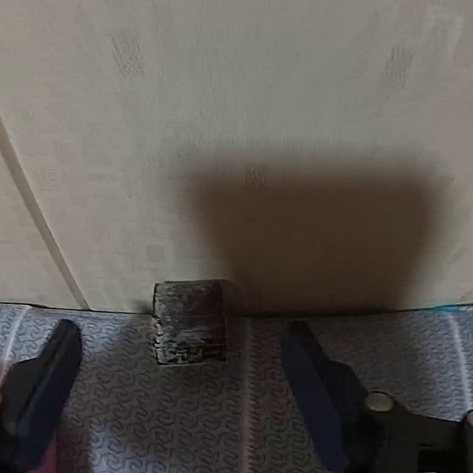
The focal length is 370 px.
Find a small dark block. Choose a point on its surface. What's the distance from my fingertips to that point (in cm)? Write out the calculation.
Where the fingertips would meet: pixel (180, 324), depth ≈ 13.1 cm
Small dark block: pixel (190, 319), depth ≈ 12.5 cm
Ahead = object depth − fingertip depth = 12.5 − 13.1 = -0.6 cm
Right of the fingertips ≈ 0.3 cm
Down from the fingertips ≈ -0.3 cm
Total distance = √(ahead² + right² + down²) = √((-0.6)² + 0.3² + (-0.3)²) = 0.7 cm
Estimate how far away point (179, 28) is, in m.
0.065
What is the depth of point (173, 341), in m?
0.121
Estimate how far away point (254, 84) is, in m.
0.074
